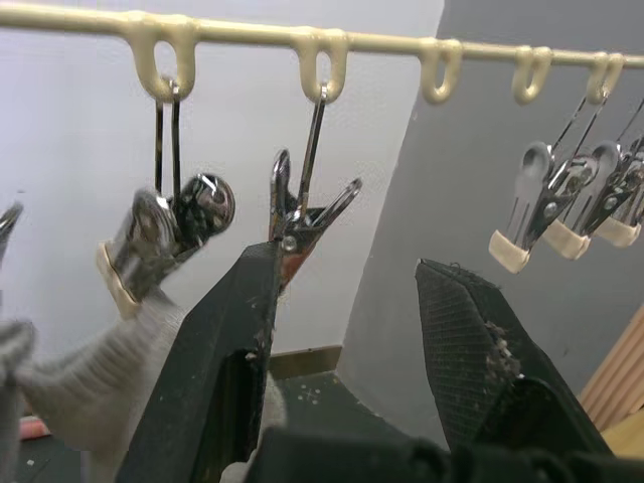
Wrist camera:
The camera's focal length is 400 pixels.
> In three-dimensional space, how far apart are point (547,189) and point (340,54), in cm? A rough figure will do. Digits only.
14
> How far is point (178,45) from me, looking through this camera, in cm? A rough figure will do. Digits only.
12
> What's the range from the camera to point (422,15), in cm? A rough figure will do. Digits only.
90
